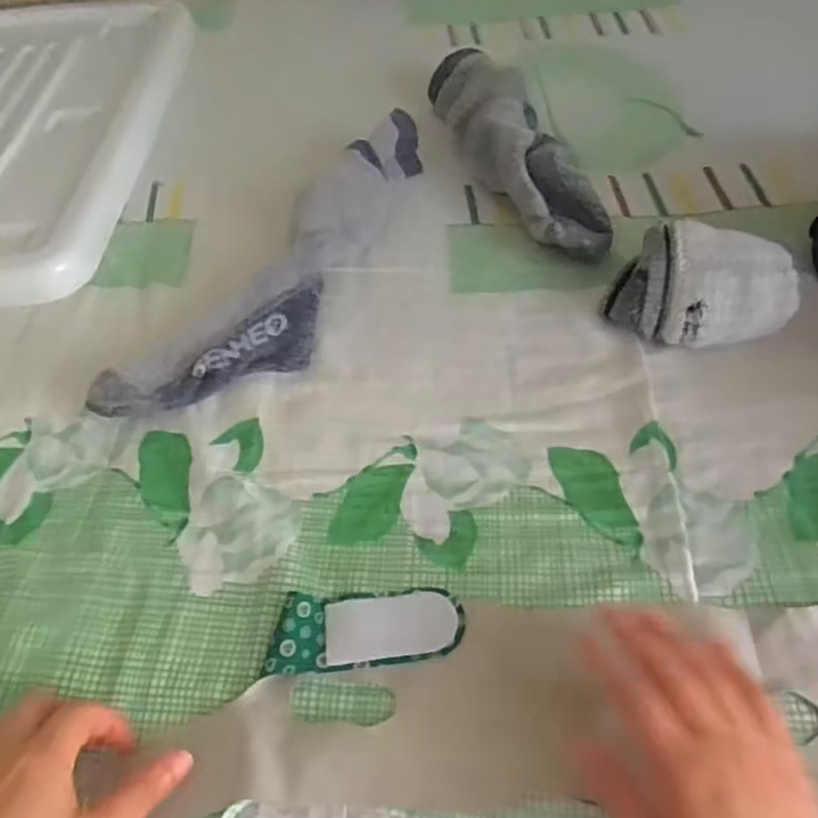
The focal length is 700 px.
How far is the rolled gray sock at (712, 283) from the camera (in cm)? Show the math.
Endpoints: (603, 304), (799, 304)
Physical size: about 15.1 cm
Size in the image = 799 - 603 = 196 px
Distance = focal length * physical size / size in the image = 700 * 15.1 / 196 = 53.9 cm
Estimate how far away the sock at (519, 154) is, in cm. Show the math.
Endpoints: (454, 50), (590, 260)
Physical size: about 24.3 cm
Size in the image = sqrt((590 - 454)^2 + (260 - 50)^2) = 250 px
Distance = focal length * physical size / size in the image = 700 * 24.3 / 250 = 68.0 cm
